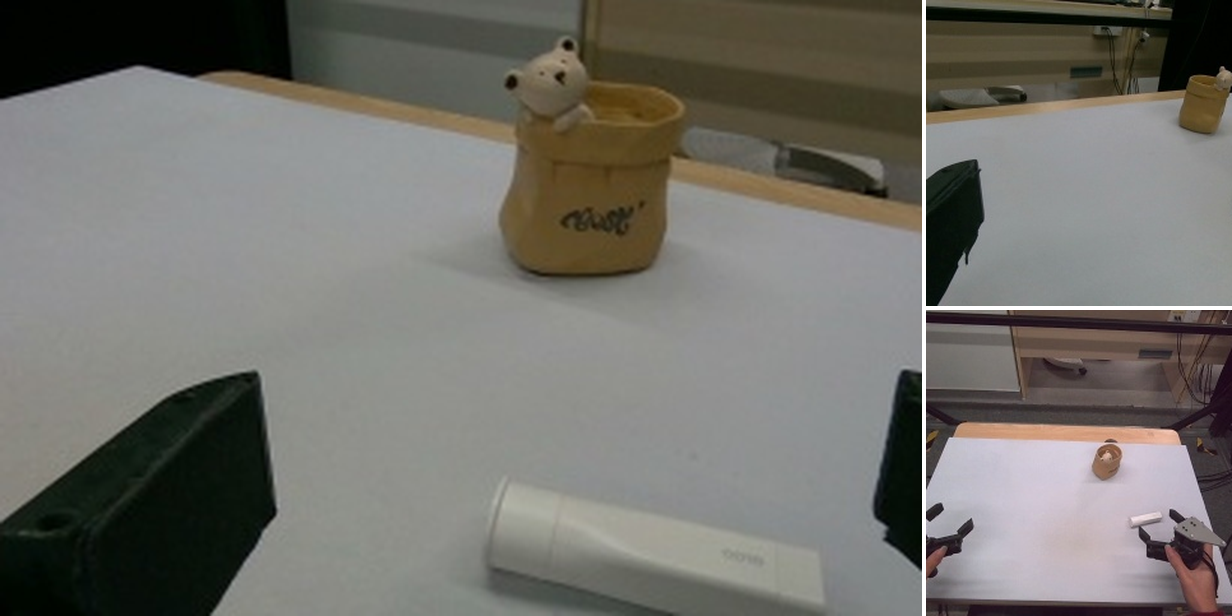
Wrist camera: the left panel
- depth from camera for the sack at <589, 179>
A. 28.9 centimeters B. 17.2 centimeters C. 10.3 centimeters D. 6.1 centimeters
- A. 28.9 centimeters
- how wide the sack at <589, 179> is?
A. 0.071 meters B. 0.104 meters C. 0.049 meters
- A. 0.071 meters
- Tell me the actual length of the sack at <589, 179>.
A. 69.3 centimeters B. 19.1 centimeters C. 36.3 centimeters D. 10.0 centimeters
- D. 10.0 centimeters
